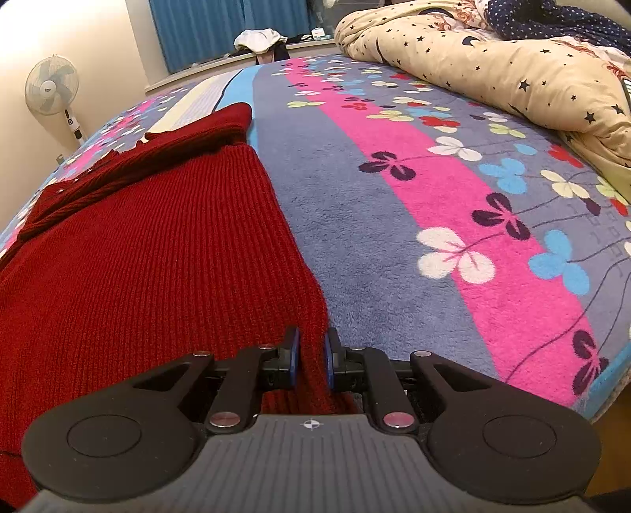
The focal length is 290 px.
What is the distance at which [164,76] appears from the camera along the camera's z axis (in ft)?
6.407

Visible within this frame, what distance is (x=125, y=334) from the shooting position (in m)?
0.158

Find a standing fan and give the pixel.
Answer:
[49, 91]

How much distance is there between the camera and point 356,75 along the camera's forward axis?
771 millimetres

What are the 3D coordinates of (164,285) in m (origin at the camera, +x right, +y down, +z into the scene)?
(-0.102, 0.014, 0.184)

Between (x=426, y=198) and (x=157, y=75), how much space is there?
2544 millimetres

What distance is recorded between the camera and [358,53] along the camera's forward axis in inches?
39.00

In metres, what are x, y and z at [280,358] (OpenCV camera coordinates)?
(-0.011, 0.032, 0.096)

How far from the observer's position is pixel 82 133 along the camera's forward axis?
1508 millimetres

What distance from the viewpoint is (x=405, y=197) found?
0.839 feet

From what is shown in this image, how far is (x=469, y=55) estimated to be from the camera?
17.57 inches

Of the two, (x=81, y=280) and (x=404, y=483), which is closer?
(x=404, y=483)

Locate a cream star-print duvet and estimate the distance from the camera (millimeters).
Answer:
[492,66], 397 millimeters

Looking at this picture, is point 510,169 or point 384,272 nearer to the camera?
point 384,272

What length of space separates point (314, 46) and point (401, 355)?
2.235 meters

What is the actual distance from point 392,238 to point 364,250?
0.083 ft

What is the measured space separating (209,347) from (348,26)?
140.6cm

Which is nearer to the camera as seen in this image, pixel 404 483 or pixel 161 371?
pixel 404 483

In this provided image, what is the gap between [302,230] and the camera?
239mm
